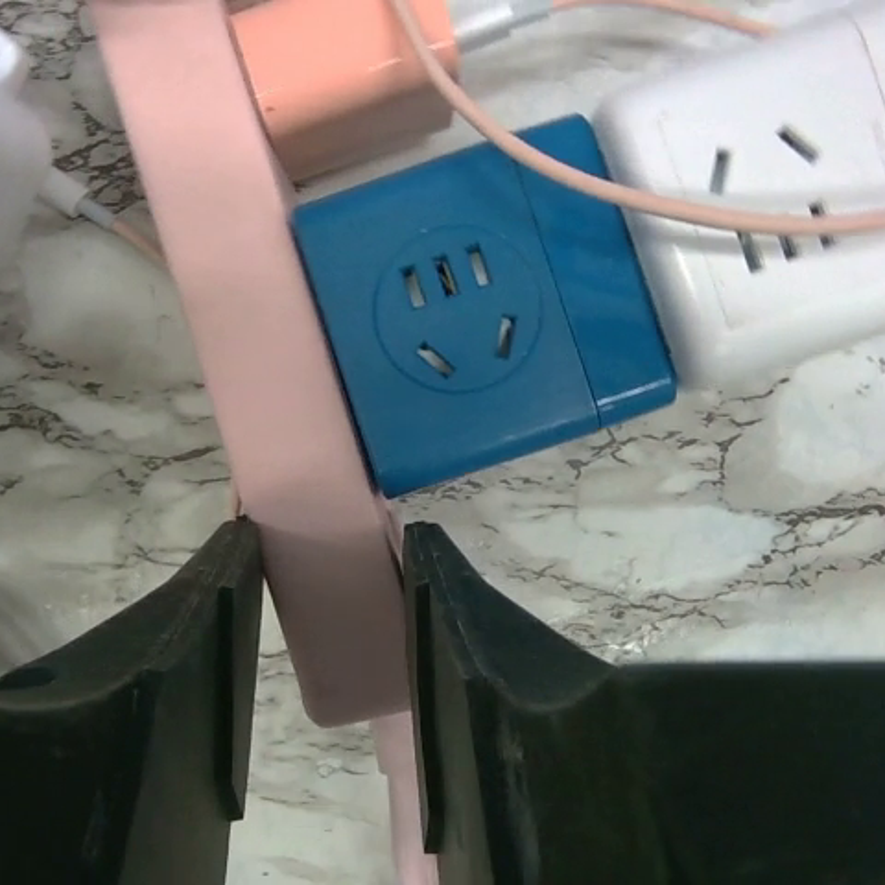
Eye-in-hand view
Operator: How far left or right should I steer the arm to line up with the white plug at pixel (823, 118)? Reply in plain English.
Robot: The left/right displacement of the white plug at pixel (823, 118) relative to the tool tip is 8.3 centimetres to the right.
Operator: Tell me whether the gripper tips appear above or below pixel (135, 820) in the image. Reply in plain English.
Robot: In the image, the gripper tips are above pixel (135, 820).
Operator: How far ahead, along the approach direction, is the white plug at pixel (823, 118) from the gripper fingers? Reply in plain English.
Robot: Projected onto the approach axis, the distance from the fingertips to the white plug at pixel (823, 118) comes to 3.8 centimetres.
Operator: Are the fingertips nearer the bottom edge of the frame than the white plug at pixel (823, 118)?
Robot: Yes.
